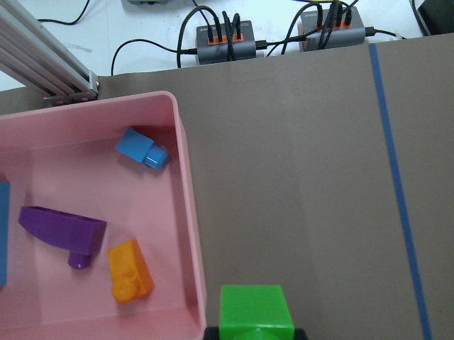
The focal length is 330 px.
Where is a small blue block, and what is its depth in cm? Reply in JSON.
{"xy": [3, 185], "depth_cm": 42.1}
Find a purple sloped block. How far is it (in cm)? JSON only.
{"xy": [78, 234], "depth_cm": 38.1}
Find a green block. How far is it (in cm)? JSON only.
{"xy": [254, 311], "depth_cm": 14.9}
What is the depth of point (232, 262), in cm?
40.3
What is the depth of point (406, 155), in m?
0.413
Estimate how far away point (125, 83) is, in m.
0.442
